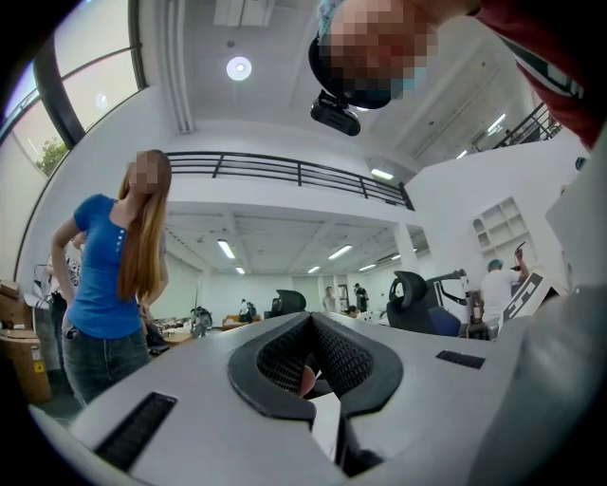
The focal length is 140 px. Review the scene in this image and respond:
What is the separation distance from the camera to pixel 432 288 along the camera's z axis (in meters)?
1.631

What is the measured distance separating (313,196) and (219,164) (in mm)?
1760

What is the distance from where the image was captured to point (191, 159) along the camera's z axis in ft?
6.408

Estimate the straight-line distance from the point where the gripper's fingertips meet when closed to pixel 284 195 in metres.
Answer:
2.101

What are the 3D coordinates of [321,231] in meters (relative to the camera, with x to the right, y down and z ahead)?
(0.336, -0.245, 3.130)

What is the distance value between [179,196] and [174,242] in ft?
7.378

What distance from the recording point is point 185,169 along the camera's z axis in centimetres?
187.6

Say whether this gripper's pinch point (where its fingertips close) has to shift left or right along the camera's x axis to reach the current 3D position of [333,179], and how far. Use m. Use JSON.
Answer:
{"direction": "right", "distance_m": 0.542}

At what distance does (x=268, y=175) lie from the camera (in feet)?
7.864

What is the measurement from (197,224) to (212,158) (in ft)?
4.426

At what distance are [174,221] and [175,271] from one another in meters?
1.839

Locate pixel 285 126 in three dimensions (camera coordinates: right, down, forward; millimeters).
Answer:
(-542, -2879, 2974)

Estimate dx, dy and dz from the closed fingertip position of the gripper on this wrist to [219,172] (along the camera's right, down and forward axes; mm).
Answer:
(-1490, -1244, 1962)

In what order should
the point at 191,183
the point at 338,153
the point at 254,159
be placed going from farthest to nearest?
the point at 338,153
the point at 254,159
the point at 191,183

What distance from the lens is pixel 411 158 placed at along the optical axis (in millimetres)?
4298

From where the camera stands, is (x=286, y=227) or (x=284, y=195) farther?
(x=286, y=227)

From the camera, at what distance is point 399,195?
342.0 cm

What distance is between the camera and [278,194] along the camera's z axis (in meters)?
2.018

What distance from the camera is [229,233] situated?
2.901m

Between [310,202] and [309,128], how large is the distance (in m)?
2.507

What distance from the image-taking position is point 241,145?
2.504 meters

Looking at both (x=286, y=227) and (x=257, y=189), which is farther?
(x=286, y=227)

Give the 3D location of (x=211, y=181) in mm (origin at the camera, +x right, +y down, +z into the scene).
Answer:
(-1372, -877, 1761)

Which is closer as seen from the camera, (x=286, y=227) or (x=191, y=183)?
(x=191, y=183)

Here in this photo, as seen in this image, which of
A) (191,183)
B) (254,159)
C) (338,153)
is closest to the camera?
(191,183)

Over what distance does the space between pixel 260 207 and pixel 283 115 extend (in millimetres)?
2812
